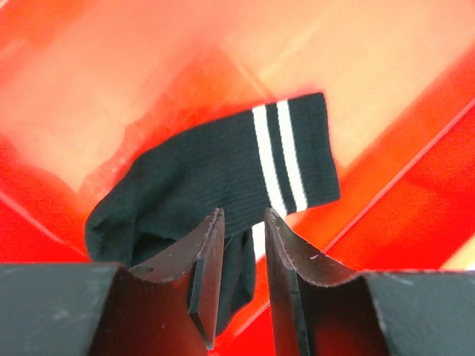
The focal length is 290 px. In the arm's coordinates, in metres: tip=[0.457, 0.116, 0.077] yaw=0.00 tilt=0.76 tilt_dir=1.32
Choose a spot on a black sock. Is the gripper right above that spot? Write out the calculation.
Black sock: pixel (223, 167)
Where the gripper would land: (228, 198)
Gap right in the picture ≈ -0.002 m
Gap up in the picture ≈ 0.021 m
Picture right, in the arm's axes = (cos(yaw), sin(yaw)) = (cos(0.00), sin(0.00)) = (1.000, 0.000)
Picture up, in the arm's axes = (-sin(yaw), cos(yaw)) = (0.000, 1.000)
Move = gap right × picture right + gap up × picture up = -0.002 × (1.000, 0.000) + 0.021 × (0.000, 1.000) = (-0.002, 0.021) m
Goal = tip + move = (0.457, 0.116) + (-0.002, 0.021) = (0.455, 0.137) m
Length of the move = √((-0.002)² + 0.021²) = 0.021 m
Lined up (within 0.02 m)? 0.021 ≥ 0.02, so no
